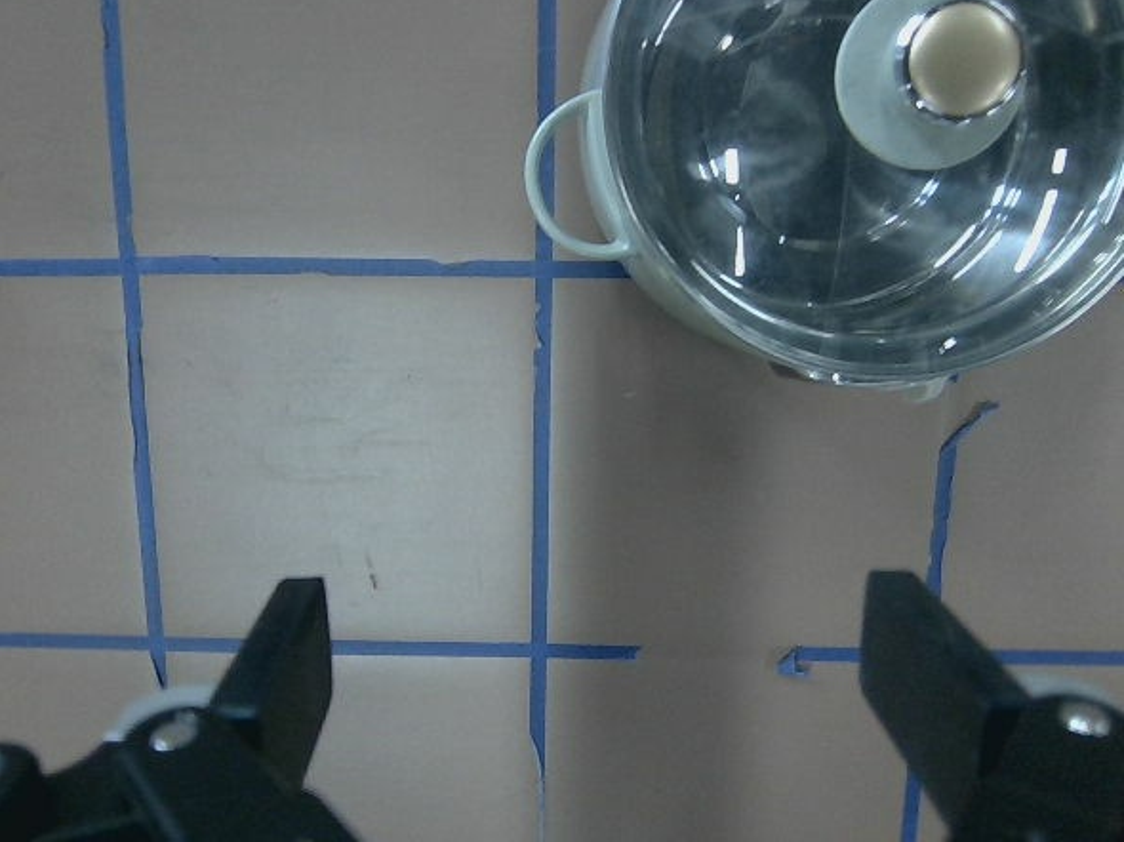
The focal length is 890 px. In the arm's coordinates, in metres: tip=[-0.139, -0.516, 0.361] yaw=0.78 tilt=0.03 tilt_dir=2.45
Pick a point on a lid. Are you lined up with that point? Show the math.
Lid: at (863, 122)
Where the gripper would land: (567, 342)
Gap right in the picture: about 0.108 m
Gap up in the picture: about 0.102 m
Picture right, in the arm's axes = (cos(yaw), sin(yaw)) = (cos(0.78), sin(0.78)) = (0.711, 0.703)
Picture up, in the arm's axes = (-sin(yaw), cos(yaw)) = (-0.703, 0.711)
Move = gap right * picture right + gap up * picture up = 0.108 * (0.711, 0.703) + 0.102 * (-0.703, 0.711) = (0.005, 0.148) m
New position = tip + move = (-0.139, -0.516) + (0.005, 0.148) = (-0.134, -0.368) m
Distance to move = sqrt(0.005^2 + 0.148^2) = 0.148 m
Lined up (within 0.02 m)? 0.148 >= 0.02, so no
